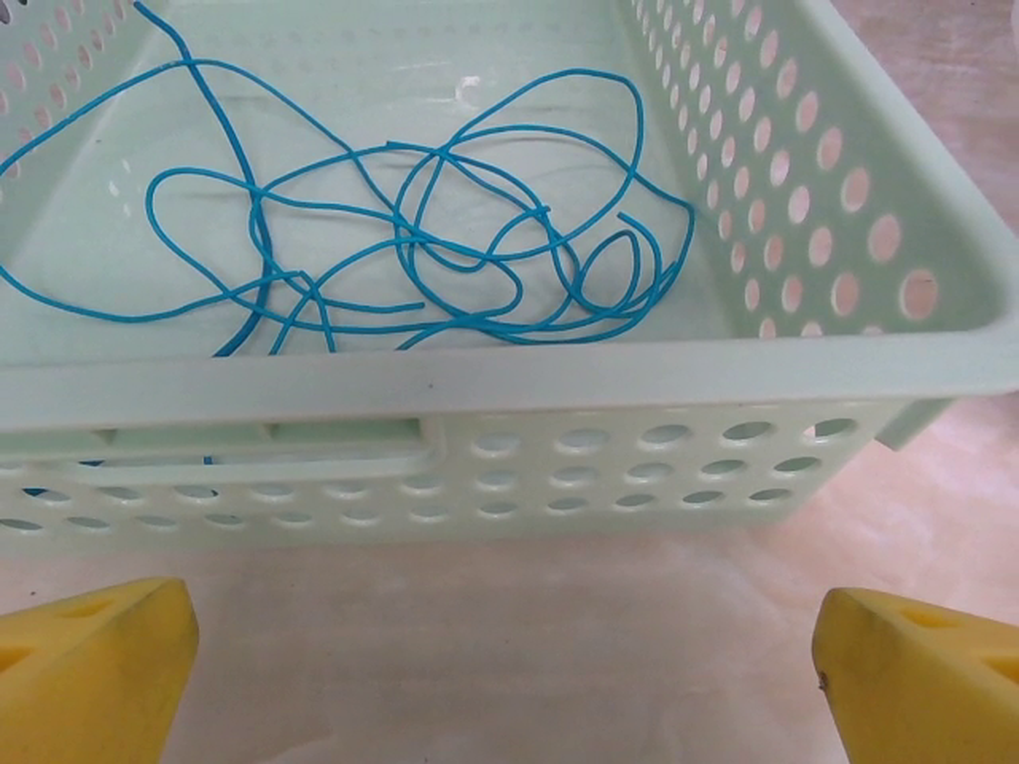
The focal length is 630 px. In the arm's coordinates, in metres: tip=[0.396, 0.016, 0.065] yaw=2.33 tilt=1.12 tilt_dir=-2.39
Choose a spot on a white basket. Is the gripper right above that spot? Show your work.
White basket: at (844, 231)
Going straight down, the gripper lands at: (498, 695)
Offset right in the picture ≈ 0.072 m
Offset up in the picture ≈ 0.077 m
Picture right, in the arm's axes = (cos(yaw), sin(yaw)) = (cos(2.33), sin(2.33)) = (-0.688, 0.725)
Picture up, in the arm's axes = (-sin(yaw), cos(yaw)) = (-0.725, -0.688)
Move = offset right · picture right + offset up · picture up = 0.072 · (-0.688, 0.725) + 0.077 · (-0.725, -0.688) = (-0.105, -0.001) m
Goal = tip + move = (0.396, 0.016) + (-0.105, -0.001) = (0.291, 0.015) m
Distance to move = √((-0.105)² + (-0.001)²) = 0.105 m
Lined up (within 0.02 m)? 0.105 ≥ 0.02, so no
